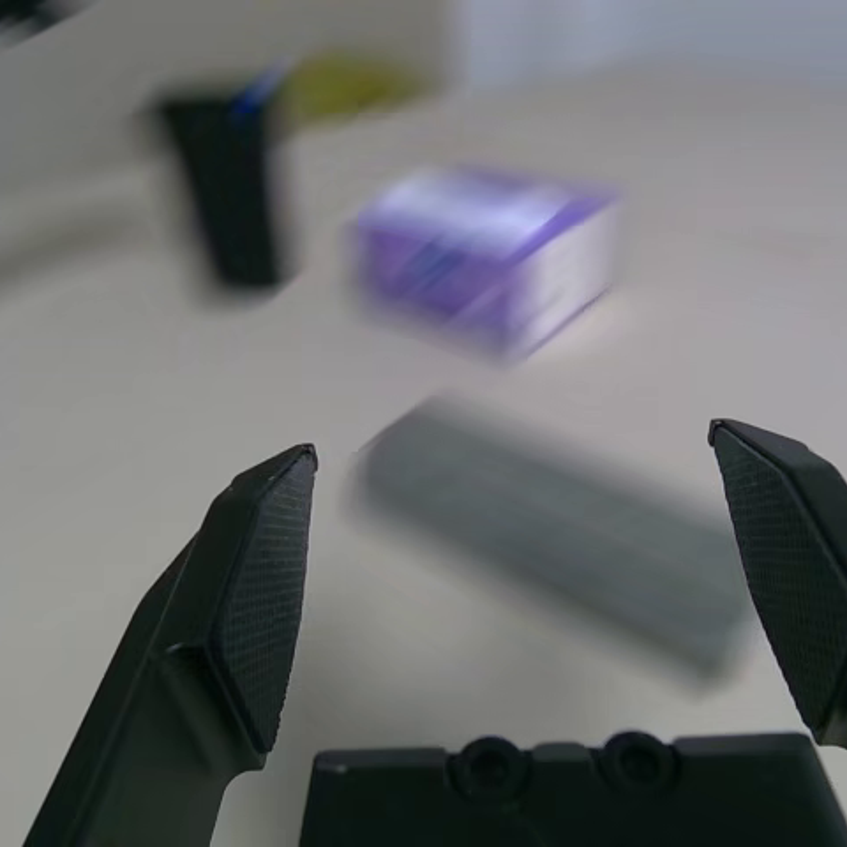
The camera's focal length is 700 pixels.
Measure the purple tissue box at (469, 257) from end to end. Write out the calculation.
Real size ≈ 15.5 cm
Edge pixels: (359, 239), (608, 280)
Size in pixels = sqrt((608 - 359)^2 + (280 - 239)^2) = 252 px
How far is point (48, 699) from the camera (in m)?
0.22
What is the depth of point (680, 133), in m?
0.74
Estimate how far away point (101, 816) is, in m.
0.07
